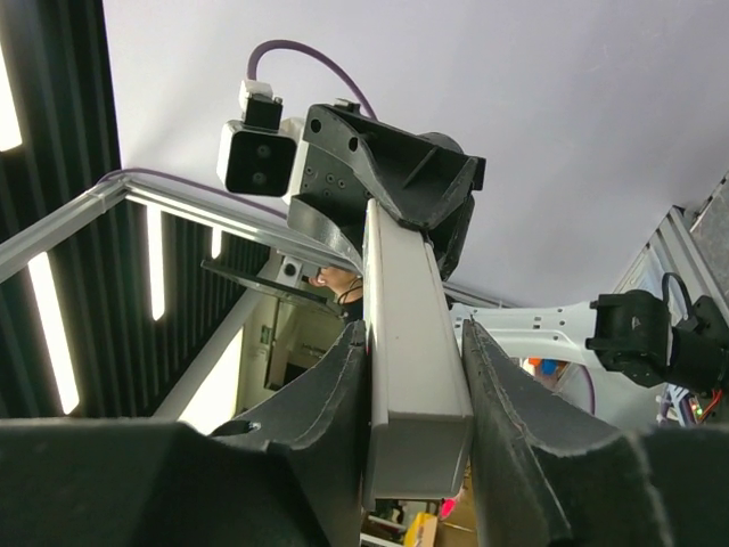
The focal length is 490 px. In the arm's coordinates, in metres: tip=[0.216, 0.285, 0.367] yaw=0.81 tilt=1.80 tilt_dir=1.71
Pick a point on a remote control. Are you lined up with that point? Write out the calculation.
Remote control: pixel (404, 308)
Spot straight below the gripper: (419, 331)
Offset right in the image ~ 0.005 m (measured parallel to the ground, though from here the point appears left of the landing spot)
Offset up in the image ~ 0.002 m
Image right, in the arm's axes = (cos(yaw), sin(yaw)) = (cos(0.81), sin(0.81)) = (0.689, 0.724)
Image up, in the arm's axes = (-sin(yaw), cos(yaw)) = (-0.724, 0.689)
Move = offset right * image right + offset up * image up = 0.005 * (0.689, 0.724) + 0.002 * (-0.724, 0.689) = (0.002, 0.005) m
Target = tip + move = (0.216, 0.285) + (0.002, 0.005) = (0.218, 0.290) m
Length of the move = sqrt(0.002**2 + 0.005**2) = 0.005 m
Lined up (within 0.02 m)? 0.005 < 0.02, so yes
